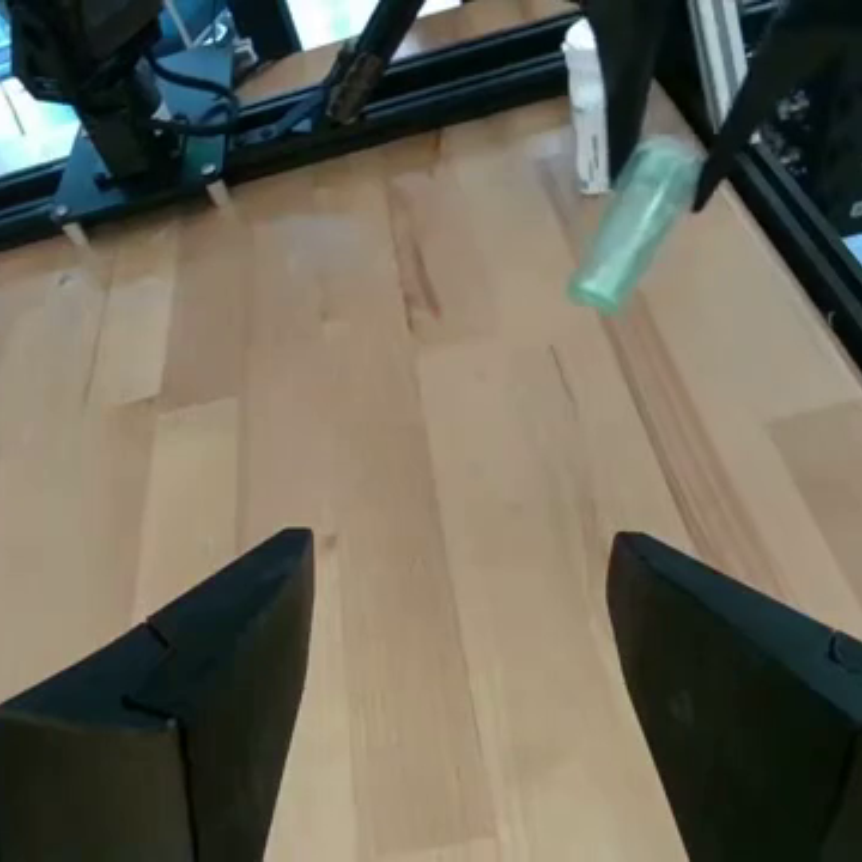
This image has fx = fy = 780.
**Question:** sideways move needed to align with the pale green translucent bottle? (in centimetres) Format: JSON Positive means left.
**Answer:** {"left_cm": -8.2}

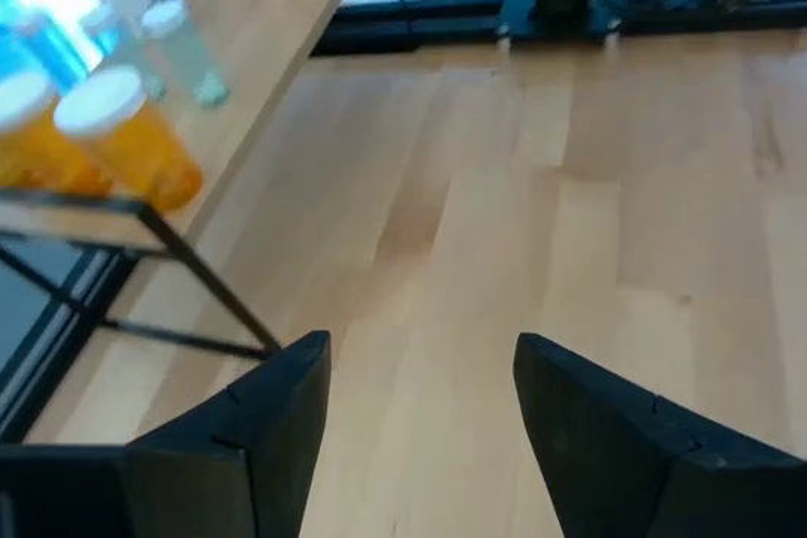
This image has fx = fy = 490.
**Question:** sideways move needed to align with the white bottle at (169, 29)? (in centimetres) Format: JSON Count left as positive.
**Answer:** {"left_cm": 13.6}

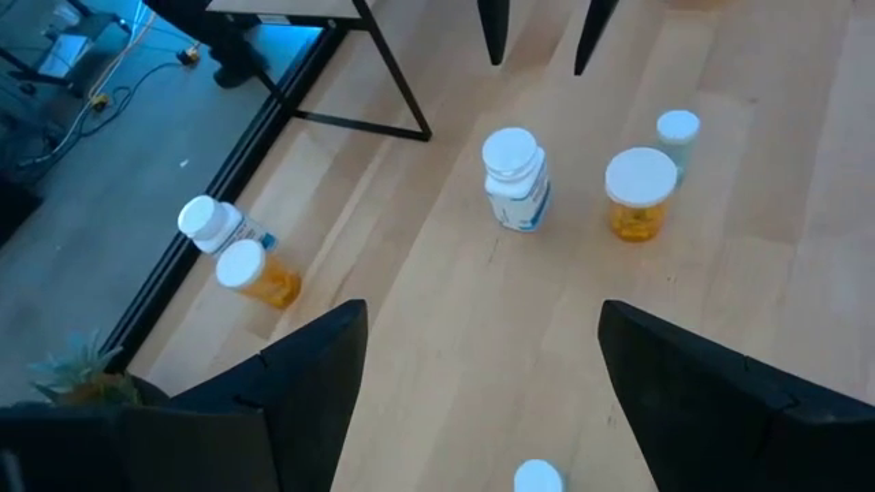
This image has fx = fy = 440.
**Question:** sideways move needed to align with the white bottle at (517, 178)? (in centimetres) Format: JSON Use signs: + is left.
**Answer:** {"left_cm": -4.4}

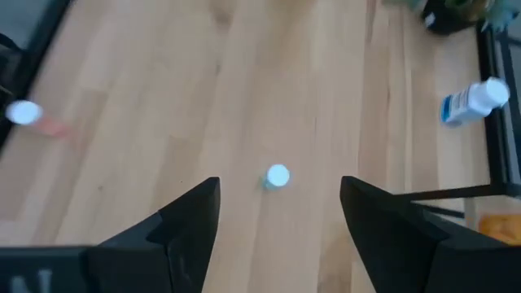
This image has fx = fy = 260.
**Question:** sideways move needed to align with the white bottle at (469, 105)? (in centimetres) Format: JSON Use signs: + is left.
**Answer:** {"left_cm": -31.5}

